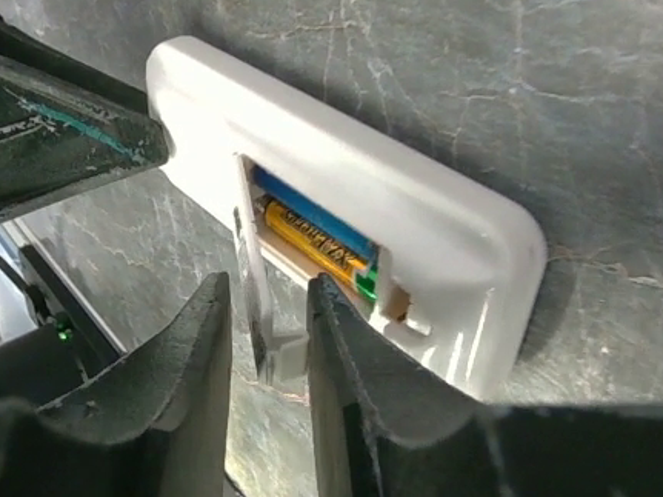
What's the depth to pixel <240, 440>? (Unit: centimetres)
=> 30.0 cm
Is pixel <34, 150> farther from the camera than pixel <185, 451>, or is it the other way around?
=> Pixel <34, 150>
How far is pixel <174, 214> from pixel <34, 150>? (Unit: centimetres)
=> 8.4 cm
